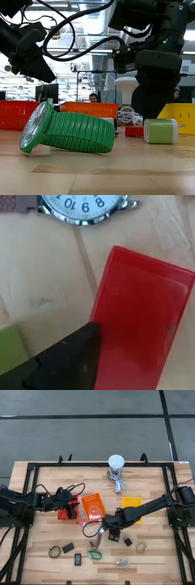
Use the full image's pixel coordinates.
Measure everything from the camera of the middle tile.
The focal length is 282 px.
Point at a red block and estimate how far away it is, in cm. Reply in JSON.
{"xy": [141, 337], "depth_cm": 11.0}
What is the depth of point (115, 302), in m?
0.108
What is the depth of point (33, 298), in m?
0.127
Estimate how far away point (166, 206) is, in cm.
12.0
